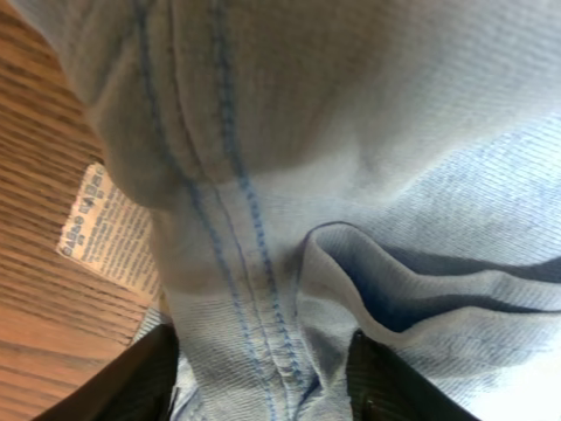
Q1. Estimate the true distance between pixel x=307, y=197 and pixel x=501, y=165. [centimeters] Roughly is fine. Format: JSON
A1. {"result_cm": 3}

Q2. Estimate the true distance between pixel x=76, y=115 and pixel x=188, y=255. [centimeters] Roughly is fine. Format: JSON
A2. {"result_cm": 3}

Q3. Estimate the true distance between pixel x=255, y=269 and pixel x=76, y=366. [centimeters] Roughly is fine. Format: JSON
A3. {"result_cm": 7}

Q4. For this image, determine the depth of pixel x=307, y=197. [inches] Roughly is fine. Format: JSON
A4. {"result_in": 3}

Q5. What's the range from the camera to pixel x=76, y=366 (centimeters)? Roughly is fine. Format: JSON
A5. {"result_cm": 10}

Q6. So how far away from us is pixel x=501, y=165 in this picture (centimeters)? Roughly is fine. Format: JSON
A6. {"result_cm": 7}

